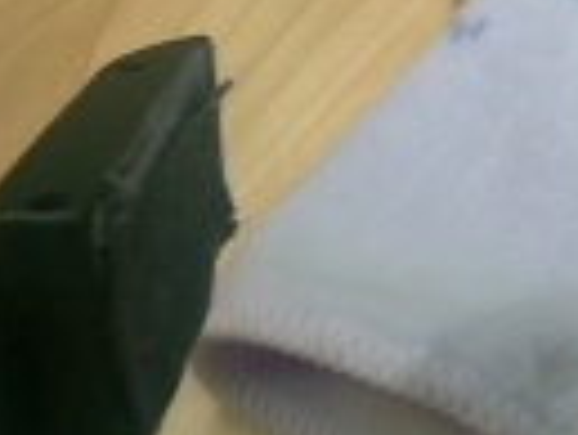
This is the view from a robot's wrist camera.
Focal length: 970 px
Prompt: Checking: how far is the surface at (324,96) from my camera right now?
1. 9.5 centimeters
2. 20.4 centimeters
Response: 2

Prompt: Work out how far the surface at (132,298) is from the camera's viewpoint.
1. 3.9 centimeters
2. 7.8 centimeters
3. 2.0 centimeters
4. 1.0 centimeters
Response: 2

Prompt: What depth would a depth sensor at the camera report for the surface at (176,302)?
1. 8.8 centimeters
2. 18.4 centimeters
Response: 1

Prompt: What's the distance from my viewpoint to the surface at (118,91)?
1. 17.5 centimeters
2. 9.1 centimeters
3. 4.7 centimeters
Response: 2

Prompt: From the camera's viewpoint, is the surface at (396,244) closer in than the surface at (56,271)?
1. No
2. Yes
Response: 1

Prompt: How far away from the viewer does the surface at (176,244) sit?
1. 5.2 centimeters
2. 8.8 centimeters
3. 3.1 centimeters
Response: 2

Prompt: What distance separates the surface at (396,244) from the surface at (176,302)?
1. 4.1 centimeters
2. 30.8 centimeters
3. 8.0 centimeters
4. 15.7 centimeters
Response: 3

